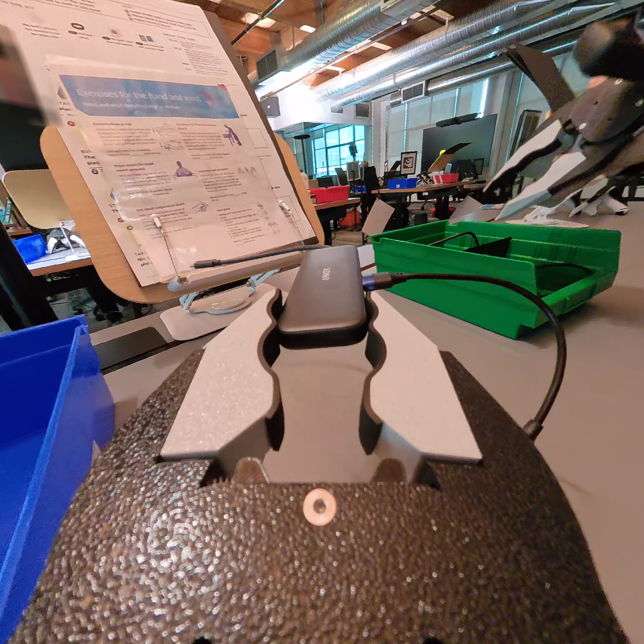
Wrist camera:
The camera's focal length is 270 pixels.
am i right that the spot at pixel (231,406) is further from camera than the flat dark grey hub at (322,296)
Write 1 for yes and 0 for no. 0
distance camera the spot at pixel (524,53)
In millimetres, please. 803 mm from the camera.
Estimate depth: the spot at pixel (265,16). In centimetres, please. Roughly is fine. Depth: 344 cm.
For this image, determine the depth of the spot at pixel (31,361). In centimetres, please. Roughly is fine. I'd say 26 cm.
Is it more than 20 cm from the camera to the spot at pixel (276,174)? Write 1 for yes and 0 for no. 1
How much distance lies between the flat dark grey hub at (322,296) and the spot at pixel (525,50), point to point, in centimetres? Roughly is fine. roughly 123 cm
